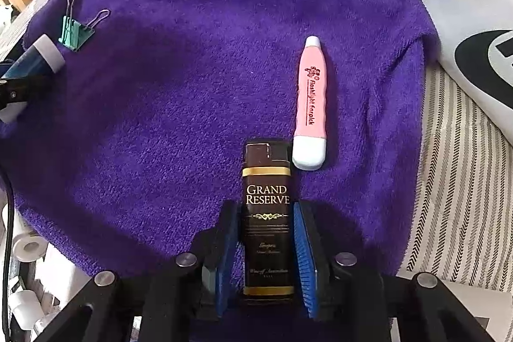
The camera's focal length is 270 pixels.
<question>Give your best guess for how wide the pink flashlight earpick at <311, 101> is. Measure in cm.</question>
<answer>About 1.5 cm.</answer>
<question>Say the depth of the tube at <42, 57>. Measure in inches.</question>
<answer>It's roughly 5.9 in from the lens.</answer>
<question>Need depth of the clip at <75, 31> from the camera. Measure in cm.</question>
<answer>About 17.6 cm.</answer>
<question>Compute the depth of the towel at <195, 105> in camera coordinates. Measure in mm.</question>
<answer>I'd estimate 154 mm.</answer>
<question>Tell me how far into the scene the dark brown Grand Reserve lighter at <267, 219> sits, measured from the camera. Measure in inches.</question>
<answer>Its depth is about 4.5 in.</answer>
